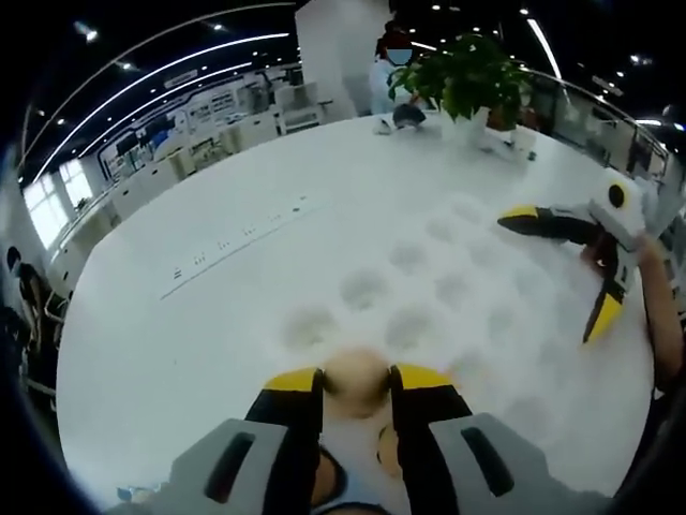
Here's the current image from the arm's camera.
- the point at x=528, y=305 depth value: 14.1 centimetres
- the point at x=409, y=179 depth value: 36.6 centimetres
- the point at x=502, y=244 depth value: 19.0 centimetres
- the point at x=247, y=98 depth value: 224.9 centimetres
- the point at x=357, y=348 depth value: 12.4 centimetres
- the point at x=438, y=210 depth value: 23.9 centimetres
